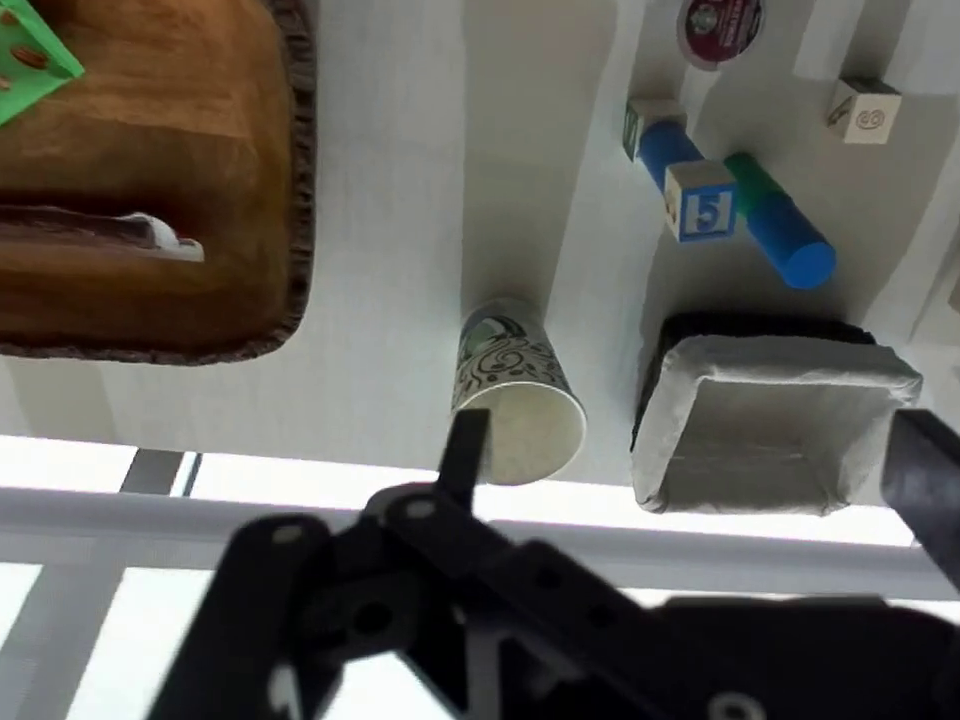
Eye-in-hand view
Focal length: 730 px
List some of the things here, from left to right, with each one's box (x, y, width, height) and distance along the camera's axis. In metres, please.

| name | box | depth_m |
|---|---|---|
| paper cup | [452, 299, 134, 186] | 0.438 |
| wooden letter block | [623, 99, 64, 63] | 0.427 |
| wooden letter block | [664, 160, 73, 83] | 0.359 |
| green cylinder block | [724, 152, 62, 64] | 0.445 |
| wooden letter block | [827, 78, 74, 66] | 0.440 |

